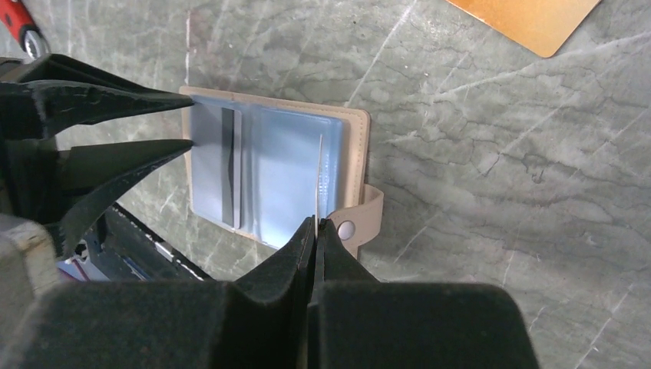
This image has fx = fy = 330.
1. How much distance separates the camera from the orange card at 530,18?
126 mm or so.
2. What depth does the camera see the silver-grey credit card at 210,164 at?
Roughly 248 mm.
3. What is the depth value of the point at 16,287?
It's 99 mm away.
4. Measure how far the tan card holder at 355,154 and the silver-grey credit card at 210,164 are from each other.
Roughly 122 mm.
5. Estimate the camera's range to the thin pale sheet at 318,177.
About 194 mm from the camera.
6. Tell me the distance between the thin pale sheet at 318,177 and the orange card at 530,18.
~123 mm
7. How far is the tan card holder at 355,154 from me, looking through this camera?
It's roughly 182 mm from the lens.
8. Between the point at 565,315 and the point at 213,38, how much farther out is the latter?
Approximately 69 mm.
